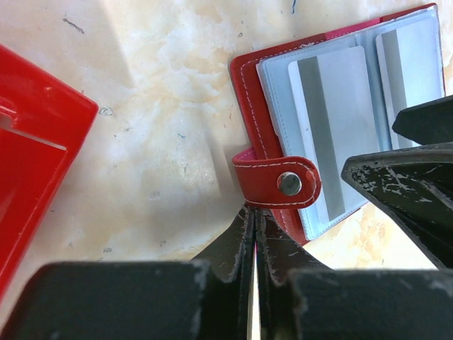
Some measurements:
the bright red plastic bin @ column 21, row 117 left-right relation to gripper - Left
